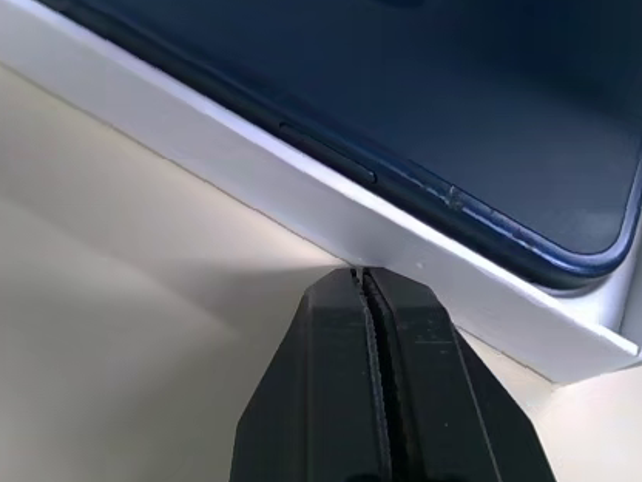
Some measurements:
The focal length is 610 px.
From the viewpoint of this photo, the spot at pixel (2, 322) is 0.09 meters away.
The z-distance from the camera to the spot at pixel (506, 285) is 0.09 meters.
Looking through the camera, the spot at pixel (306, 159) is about 0.09 meters away.
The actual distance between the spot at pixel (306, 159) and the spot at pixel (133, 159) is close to 0.03 meters.
